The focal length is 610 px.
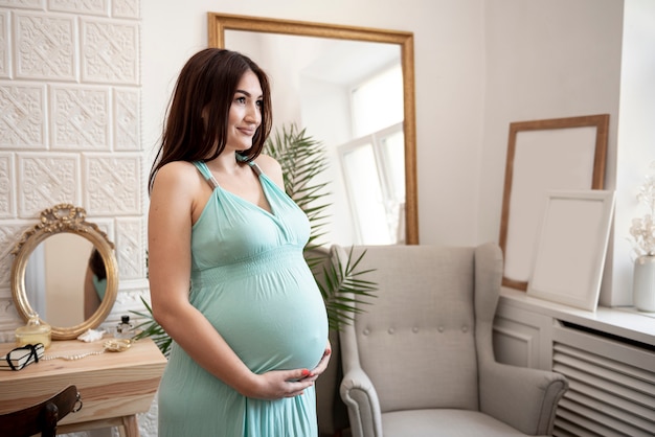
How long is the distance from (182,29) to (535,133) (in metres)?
1.69

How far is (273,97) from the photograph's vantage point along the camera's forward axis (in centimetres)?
284

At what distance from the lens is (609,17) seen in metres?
2.54

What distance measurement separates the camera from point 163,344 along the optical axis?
2.40 m

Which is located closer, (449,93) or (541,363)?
(541,363)

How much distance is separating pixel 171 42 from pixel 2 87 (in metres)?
0.71

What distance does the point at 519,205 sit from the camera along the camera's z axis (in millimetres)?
2984

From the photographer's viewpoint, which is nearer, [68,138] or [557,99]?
[68,138]

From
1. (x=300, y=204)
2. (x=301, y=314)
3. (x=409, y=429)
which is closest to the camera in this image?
(x=301, y=314)

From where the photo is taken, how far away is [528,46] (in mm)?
2982

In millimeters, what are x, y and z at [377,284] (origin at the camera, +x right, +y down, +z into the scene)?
(216, 288, 2666)

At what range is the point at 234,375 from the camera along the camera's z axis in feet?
4.23

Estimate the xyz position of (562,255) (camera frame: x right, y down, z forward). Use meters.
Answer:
(0.99, 0.16, 2.60)

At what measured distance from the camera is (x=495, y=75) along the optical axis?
321cm

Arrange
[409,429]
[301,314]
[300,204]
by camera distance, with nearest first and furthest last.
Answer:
[301,314] → [409,429] → [300,204]

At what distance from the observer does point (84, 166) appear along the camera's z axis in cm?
239

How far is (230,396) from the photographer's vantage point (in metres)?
1.35

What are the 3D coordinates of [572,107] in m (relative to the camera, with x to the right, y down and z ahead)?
(1.09, -0.50, 2.73)

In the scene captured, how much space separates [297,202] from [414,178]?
0.69 m

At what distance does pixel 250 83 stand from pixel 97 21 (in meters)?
1.26

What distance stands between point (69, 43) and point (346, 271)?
4.63ft

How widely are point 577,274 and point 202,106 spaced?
1.78 metres
